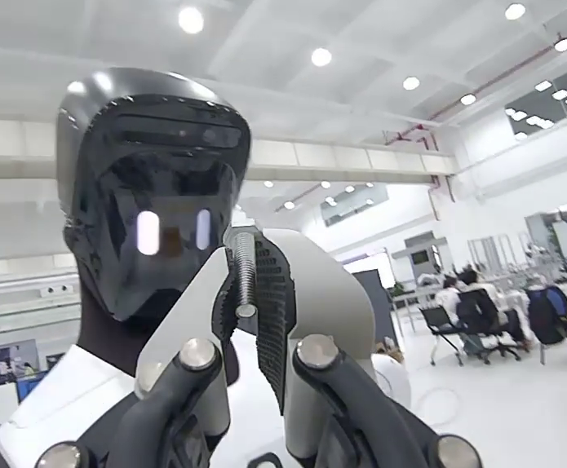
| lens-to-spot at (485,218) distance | 6.6 meters |
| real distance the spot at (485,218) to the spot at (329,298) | 7.3 meters |
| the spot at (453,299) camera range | 4.1 meters |
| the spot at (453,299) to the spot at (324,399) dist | 4.5 meters |
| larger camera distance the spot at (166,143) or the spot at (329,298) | the spot at (166,143) |
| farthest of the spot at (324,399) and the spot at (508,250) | the spot at (508,250) |
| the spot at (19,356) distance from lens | 4.8 meters |
